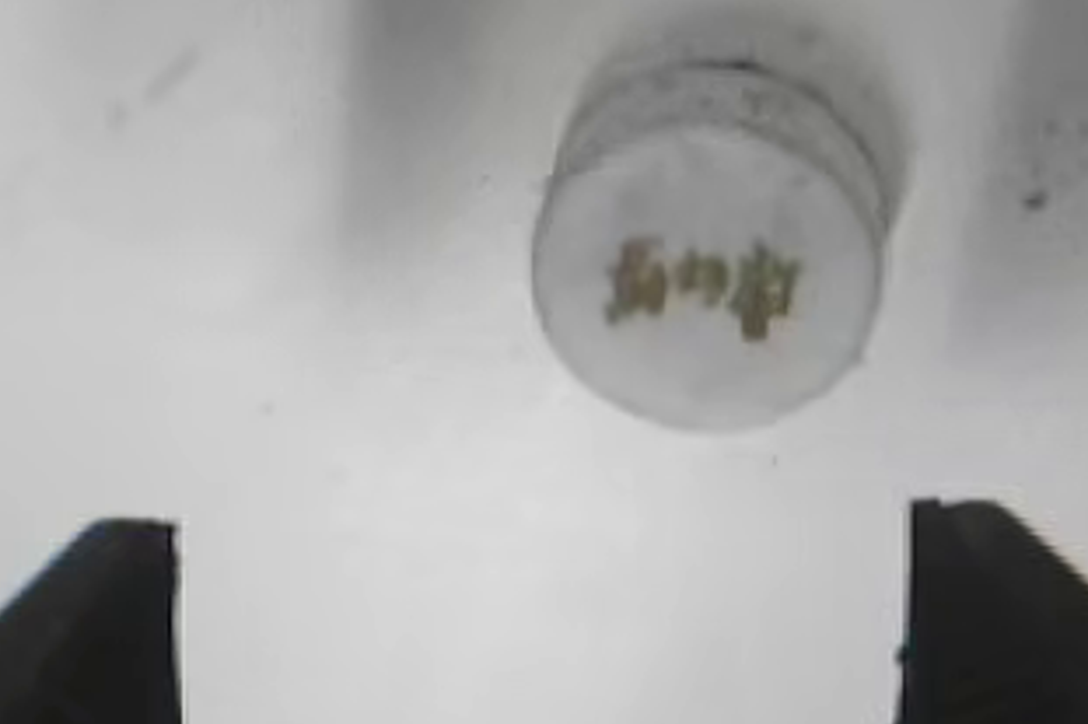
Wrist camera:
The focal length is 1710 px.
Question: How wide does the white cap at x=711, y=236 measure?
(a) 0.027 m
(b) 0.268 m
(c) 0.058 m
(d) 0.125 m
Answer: (a)

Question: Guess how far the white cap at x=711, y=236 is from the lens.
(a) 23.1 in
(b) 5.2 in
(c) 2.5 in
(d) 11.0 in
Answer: (b)

